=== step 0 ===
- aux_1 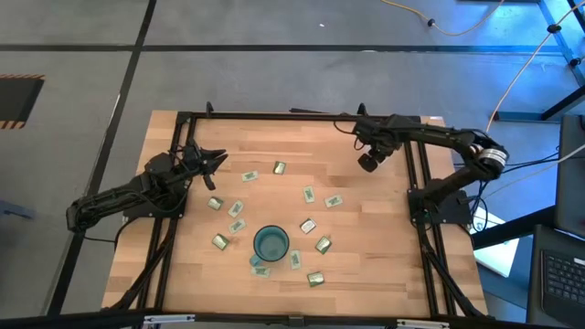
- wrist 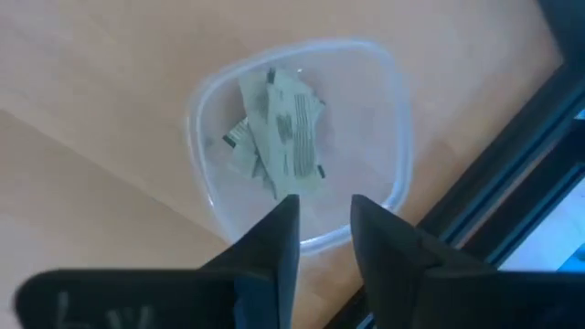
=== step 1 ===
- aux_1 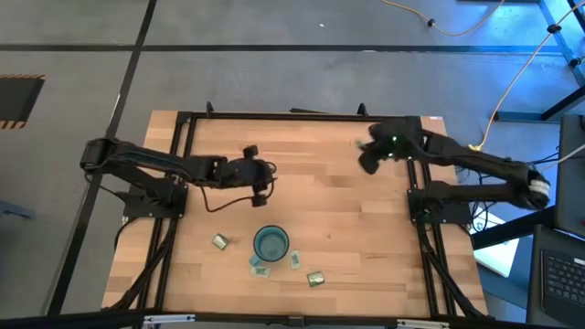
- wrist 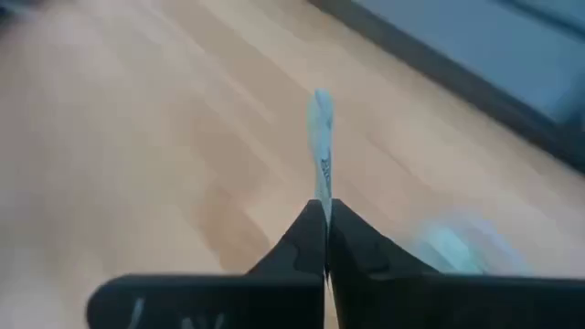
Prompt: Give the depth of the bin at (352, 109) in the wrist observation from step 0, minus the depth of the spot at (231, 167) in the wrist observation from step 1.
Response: -13.5 centimetres

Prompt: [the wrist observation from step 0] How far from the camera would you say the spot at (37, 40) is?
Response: about 12.1 centimetres

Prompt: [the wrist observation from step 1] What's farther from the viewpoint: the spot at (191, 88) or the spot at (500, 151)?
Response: the spot at (191, 88)

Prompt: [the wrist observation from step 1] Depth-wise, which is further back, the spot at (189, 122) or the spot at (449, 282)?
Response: the spot at (189, 122)

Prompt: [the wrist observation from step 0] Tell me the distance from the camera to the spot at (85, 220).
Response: about 14.2 centimetres

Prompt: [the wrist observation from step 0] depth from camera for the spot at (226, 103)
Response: about 14.3 centimetres

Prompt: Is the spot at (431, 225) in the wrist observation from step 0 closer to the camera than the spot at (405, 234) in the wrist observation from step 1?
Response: yes

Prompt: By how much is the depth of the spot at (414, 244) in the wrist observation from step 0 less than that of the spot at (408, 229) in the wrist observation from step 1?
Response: 18.6 centimetres

